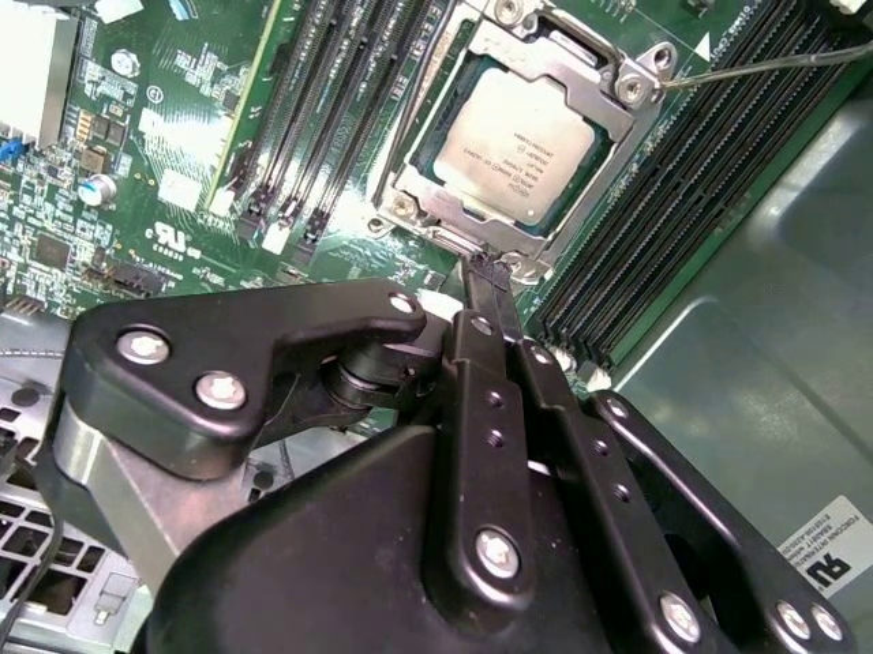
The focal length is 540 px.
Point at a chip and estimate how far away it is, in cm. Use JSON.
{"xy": [513, 150], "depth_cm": 17.6}
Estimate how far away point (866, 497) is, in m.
0.127
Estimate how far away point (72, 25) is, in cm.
16.0
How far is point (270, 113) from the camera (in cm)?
17.3
